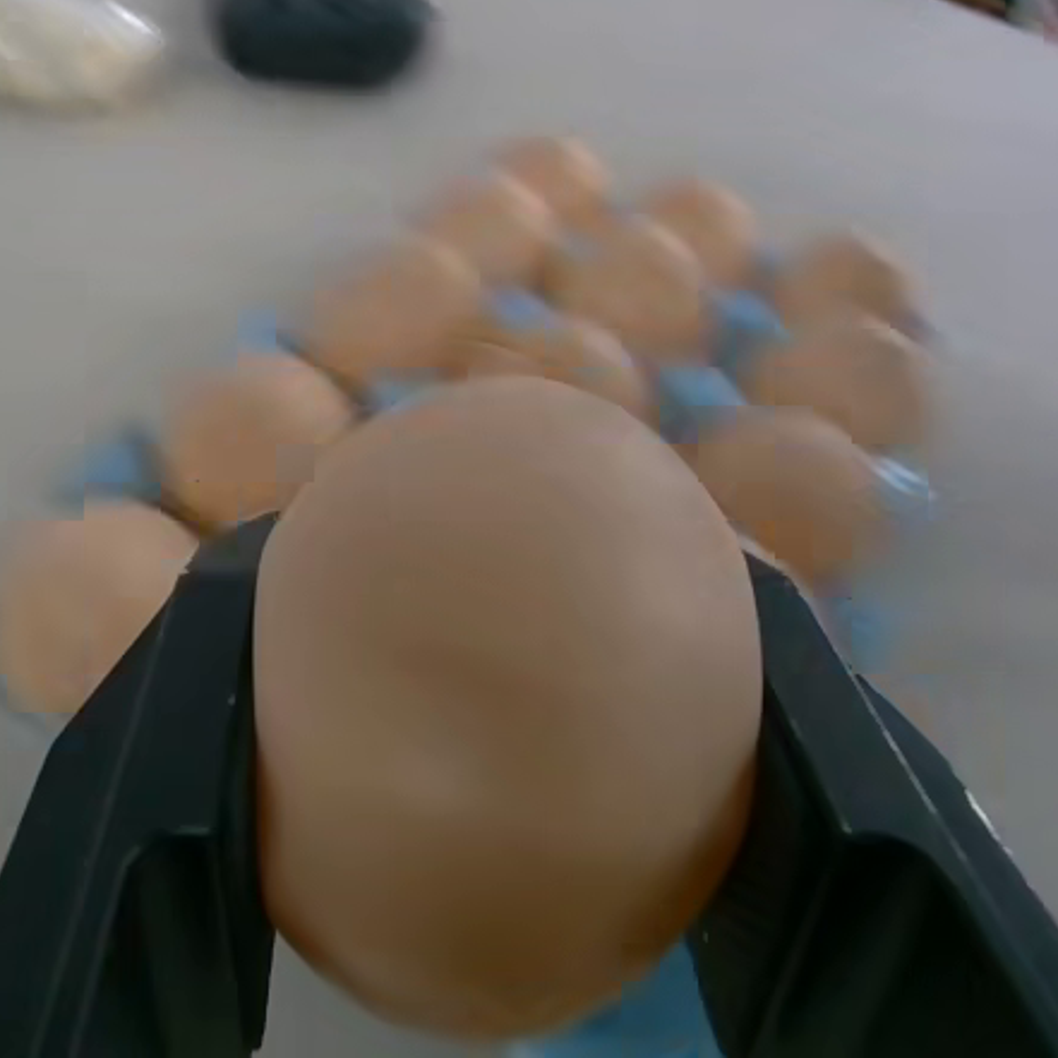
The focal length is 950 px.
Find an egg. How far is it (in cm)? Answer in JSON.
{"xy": [505, 627], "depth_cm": 6.1}
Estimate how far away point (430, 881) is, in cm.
6.1
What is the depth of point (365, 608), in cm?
6.3
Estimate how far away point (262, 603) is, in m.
0.069
